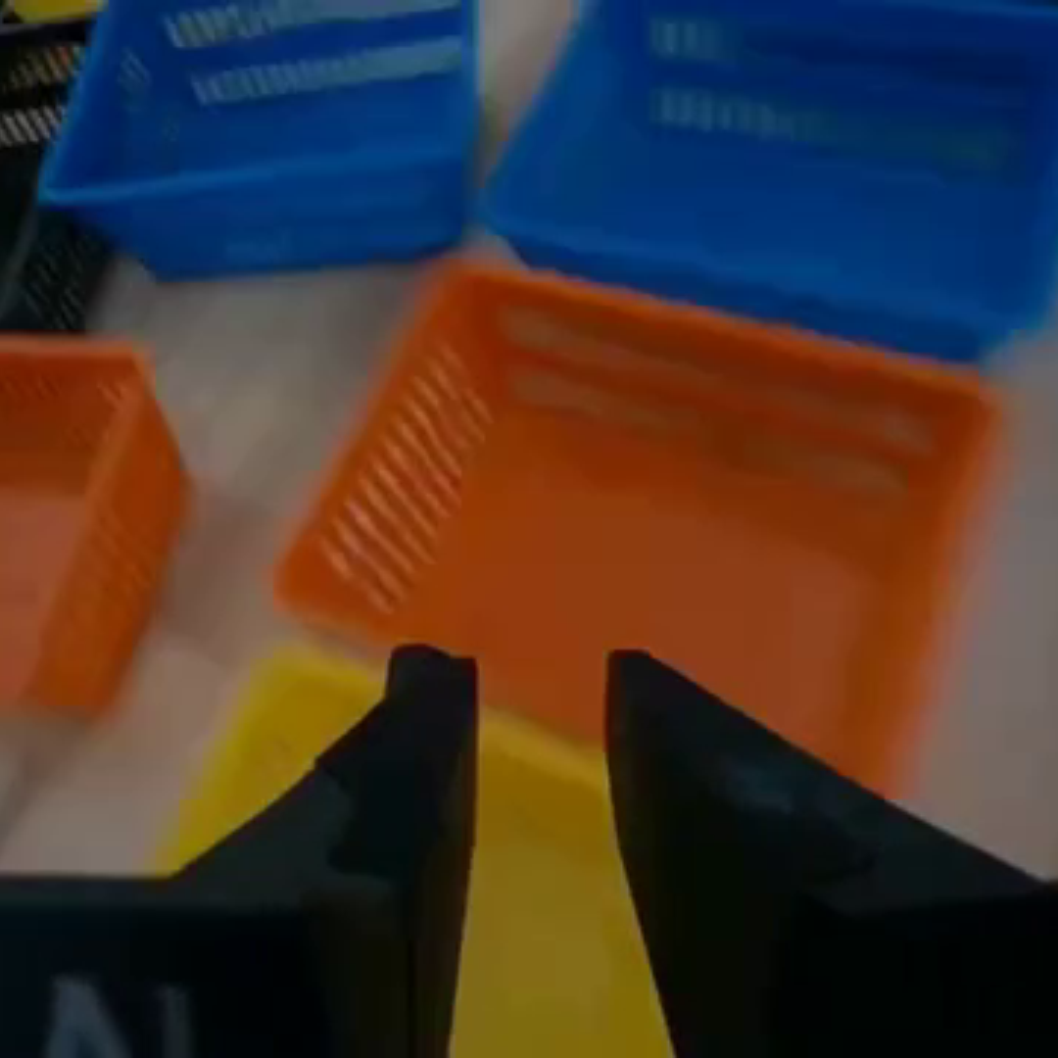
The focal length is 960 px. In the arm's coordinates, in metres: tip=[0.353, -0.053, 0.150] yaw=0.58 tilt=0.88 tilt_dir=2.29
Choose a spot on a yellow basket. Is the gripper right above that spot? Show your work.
Yellow basket: pixel (556, 997)
Where the gripper would land: (614, 913)
Offset right in the picture ≈ -0.016 m
Offset up in the picture ≈ -0.019 m
Picture right, in the arm's axes = (cos(yaw), sin(yaw)) = (cos(0.58), sin(0.58)) = (0.836, 0.548)
Picture up, in the arm's axes = (-sin(yaw), cos(yaw)) = (-0.548, 0.836)
Move = offset right × picture right + offset up × picture up = -0.016 × (0.836, 0.548) + (-0.019) × (-0.548, 0.836) = (-0.003, -0.025) m
Goal = tip + move = (0.353, -0.053) + (-0.003, -0.025) = (0.350, -0.078) m
Distance to move = √((-0.003)² + (-0.025)²) = 0.025 m
Lined up (within 0.02 m)? 0.025 ≥ 0.02, so no
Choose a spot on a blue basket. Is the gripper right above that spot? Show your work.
Blue basket: pixel (236, 145)
Where the gripper would land: (614, 913)
Offset right in the picture ≈ -0.134 m
Offset up in the picture ≈ 0.309 m
Picture right, in the arm's axes = (cos(yaw), sin(yaw)) = (cos(0.58), sin(0.58)) = (0.836, 0.548)
Picture up, in the arm's axes = (-sin(yaw), cos(yaw)) = (-0.548, 0.836)
Move = offset right × picture right + offset up × picture up = -0.134 × (0.836, 0.548) + 0.309 × (-0.548, 0.836) = (-0.281, 0.185) m
Goal = tip + move = (0.353, -0.053) + (-0.281, 0.185) = (0.072, 0.132) m
Distance to move = √((-0.281)² + 0.185²) = 0.336 m
Lined up (within 0.02 m)? 0.336 ≥ 0.02, so no
